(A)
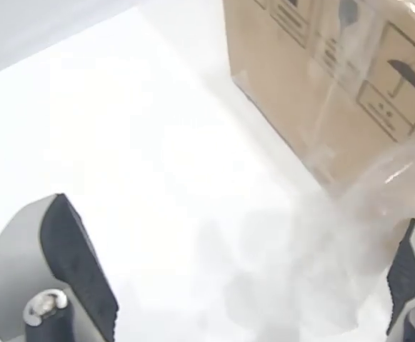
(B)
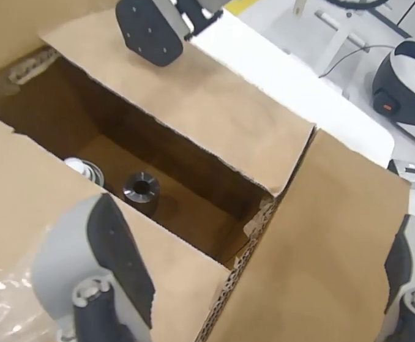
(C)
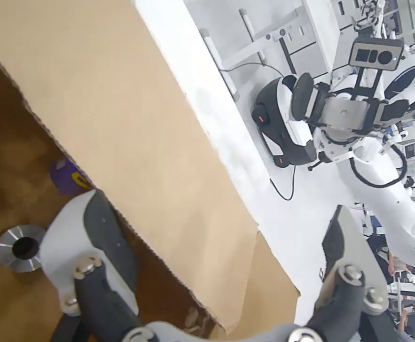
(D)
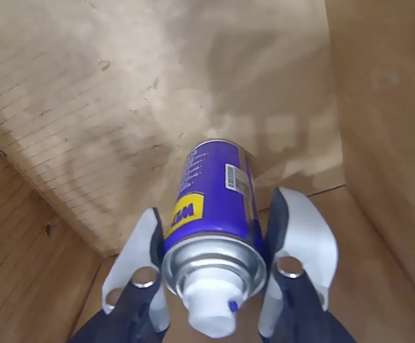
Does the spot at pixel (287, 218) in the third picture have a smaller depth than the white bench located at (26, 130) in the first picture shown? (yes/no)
No.
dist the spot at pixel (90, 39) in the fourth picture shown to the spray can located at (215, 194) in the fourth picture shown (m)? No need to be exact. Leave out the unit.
0.11
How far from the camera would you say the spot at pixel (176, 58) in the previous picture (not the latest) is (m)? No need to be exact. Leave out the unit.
0.43
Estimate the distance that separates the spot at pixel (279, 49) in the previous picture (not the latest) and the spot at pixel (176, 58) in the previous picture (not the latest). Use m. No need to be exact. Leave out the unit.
2.44
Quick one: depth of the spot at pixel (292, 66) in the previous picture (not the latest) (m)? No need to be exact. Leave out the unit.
2.61
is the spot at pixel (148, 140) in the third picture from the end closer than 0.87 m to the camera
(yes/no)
Yes.
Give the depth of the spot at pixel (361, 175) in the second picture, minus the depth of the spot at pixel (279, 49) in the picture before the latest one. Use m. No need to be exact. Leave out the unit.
-2.17
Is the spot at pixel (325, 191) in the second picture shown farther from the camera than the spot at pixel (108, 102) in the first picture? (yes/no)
No.
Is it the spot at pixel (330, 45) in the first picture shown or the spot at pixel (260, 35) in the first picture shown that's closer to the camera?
spot at pixel (330, 45) in the first picture shown
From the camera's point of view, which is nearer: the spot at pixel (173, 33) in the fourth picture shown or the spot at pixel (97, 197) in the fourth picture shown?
spot at pixel (173, 33) in the fourth picture shown
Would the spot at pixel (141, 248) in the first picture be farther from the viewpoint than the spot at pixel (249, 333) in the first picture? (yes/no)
Yes.
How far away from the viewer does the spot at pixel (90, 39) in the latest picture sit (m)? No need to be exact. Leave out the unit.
0.15
